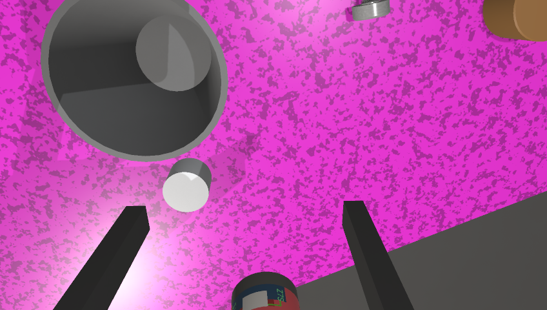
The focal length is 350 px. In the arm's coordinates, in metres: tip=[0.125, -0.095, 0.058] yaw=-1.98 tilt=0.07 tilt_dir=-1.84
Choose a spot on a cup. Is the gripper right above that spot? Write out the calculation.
Cup: at (135, 75)
Going straight down, the gripper lands at: (244, 106)
Error right in the image ≈ -0.068 m
Error up in the image ≈ 0.026 m
Image right, in the arm's axes = (cos(yaw), sin(yaw)) = (cos(-1.98), sin(-1.98)) = (-0.398, -0.917)
Image up, in the arm's axes = (-sin(yaw), cos(yaw)) = (0.917, -0.398)
Move = error right × image right + error up × image up = -0.068 × (-0.398, -0.917) + 0.026 × (0.917, -0.398) = (0.051, 0.052) m
Target = tip + move = (0.125, -0.095) + (0.051, 0.052) = (0.176, -0.043) m
Distance to move = √(0.051² + 0.052²) = 0.073 m
Lined up (within 0.02 m)? 0.073 ≥ 0.02, so no
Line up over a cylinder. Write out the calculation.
Cylinder: at (188, 185)
Going straight down, the gripper lands at: (244, 106)
Error right in the image ≈ -0.042 m
Error up in the image ≈ -0.048 m
Image right, in the arm's axes = (cos(yaw), sin(yaw)) = (cos(-1.98), sin(-1.98)) = (-0.398, -0.917)
Image up, in the arm's axes = (-sin(yaw), cos(yaw)) = (0.917, -0.398)
Move = error right × image right + error up × image up = -0.042 × (-0.398, -0.917) + (-0.048) × (0.917, -0.398) = (-0.027, 0.058) m
Target = tip + move = (0.125, -0.095) + (-0.027, 0.058) = (0.098, -0.037) m
Distance to move = √((-0.027)² + 0.058²) = 0.064 m
Lined up before moving (within 0.02 m)? 0.064 ≥ 0.02, so no
